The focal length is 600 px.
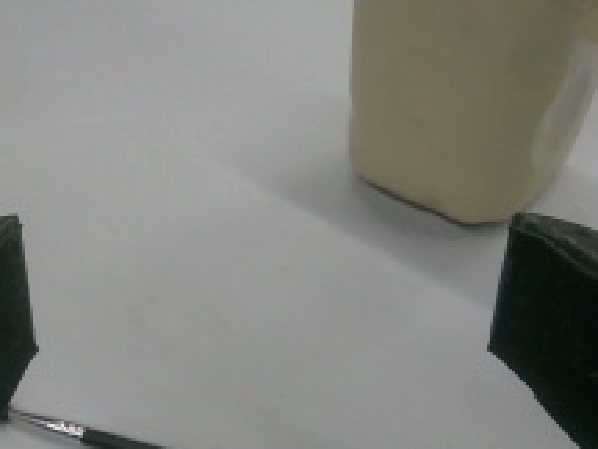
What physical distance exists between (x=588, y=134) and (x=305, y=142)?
0.14 meters

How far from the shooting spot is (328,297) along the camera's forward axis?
0.24 m

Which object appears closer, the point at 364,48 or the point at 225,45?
the point at 364,48

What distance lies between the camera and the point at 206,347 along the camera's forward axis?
21.8cm

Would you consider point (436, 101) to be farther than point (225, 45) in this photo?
No

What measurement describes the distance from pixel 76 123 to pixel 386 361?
0.751ft

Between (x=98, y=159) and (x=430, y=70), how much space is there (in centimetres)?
17.5

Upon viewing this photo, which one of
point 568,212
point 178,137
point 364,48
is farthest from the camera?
point 178,137

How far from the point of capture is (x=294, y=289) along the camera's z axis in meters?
0.24

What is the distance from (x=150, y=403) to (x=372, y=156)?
0.464ft

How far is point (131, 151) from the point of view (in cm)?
31.7

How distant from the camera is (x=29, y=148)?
1.051 feet

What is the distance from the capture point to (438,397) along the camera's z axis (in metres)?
0.20

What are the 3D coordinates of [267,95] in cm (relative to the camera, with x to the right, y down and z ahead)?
(-2.0, -7.4, 35.6)

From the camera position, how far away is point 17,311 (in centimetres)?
8.7

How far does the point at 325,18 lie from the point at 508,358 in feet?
1.22

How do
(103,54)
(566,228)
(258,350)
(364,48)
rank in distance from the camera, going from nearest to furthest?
1. (566,228)
2. (258,350)
3. (364,48)
4. (103,54)

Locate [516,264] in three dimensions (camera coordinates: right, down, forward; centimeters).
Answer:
(3.4, 0.6, 9.9)

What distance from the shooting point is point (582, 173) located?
0.30 m

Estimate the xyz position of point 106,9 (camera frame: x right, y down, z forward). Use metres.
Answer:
(-0.148, -0.165, 0.457)

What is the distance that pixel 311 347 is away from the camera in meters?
0.22

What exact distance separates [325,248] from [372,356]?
58 millimetres

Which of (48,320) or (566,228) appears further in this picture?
(48,320)
